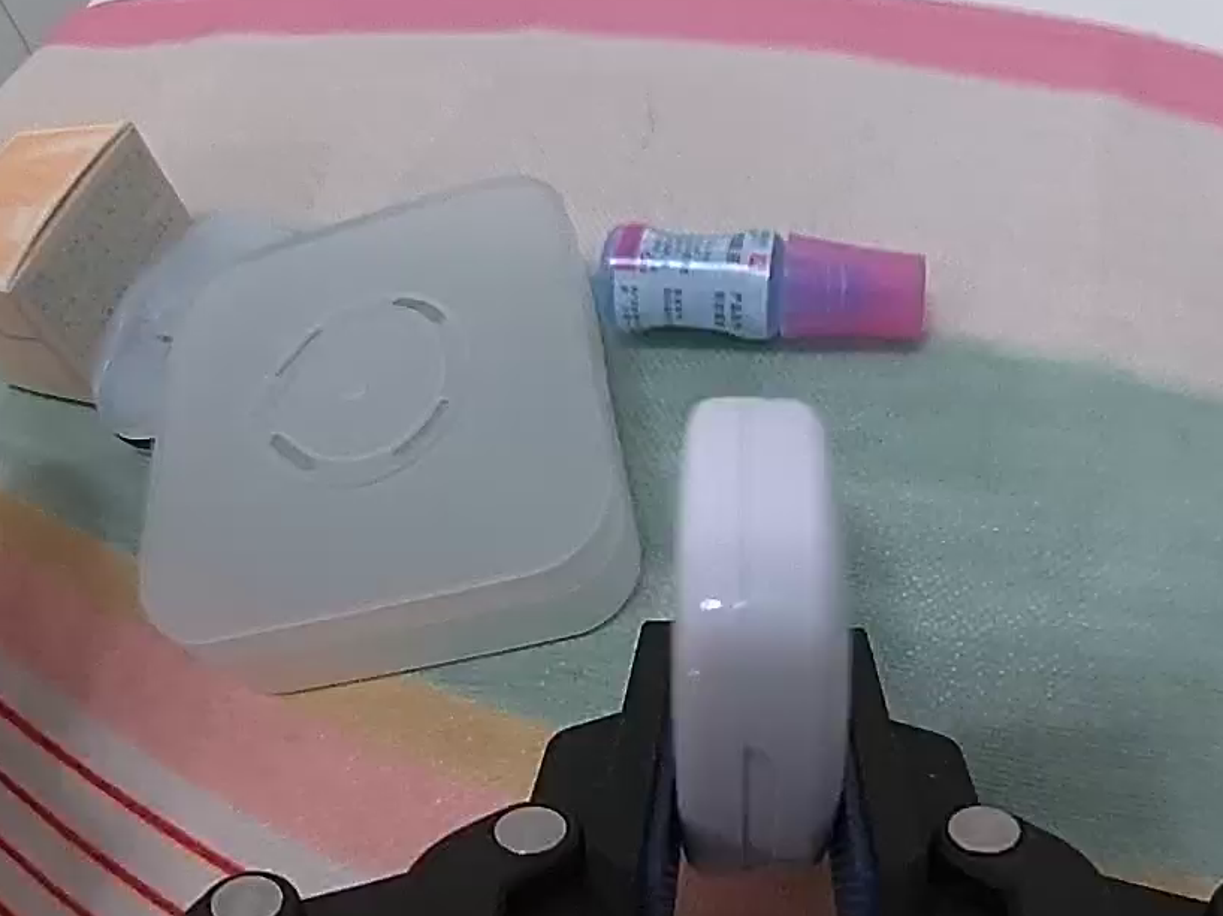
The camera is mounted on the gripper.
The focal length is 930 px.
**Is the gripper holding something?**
Yes, the gripper is holding something.

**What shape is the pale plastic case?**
Square with rounded corners

**The object at [752, 613]: how wide in mm? Digits only.**
17

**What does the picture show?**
A black gripper holds a white rounded object above a colorful striped cloth with a small bottle, a pale square plastic case and a box on it.

**What is the direct line distance between the small pink-capped bottle at [760, 287] and the object at [752, 613] in mm? Digits only.**
83

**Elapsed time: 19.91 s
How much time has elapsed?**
The elapsed time is 19.91 s.

